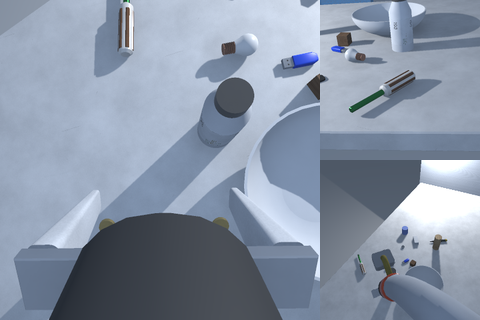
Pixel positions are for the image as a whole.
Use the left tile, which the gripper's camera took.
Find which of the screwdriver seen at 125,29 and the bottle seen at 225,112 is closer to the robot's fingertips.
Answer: closer: the bottle
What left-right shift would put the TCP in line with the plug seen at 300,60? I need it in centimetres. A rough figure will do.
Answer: 16 cm to the right to line up with the plug seen at 300,60.
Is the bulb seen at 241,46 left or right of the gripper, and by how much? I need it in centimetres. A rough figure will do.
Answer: Roughly 9 cm to the right for the bulb seen at 241,46.
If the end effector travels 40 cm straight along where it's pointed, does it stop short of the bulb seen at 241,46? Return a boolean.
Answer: false
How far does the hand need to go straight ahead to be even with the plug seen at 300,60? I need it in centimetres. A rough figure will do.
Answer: It's 21 cm.
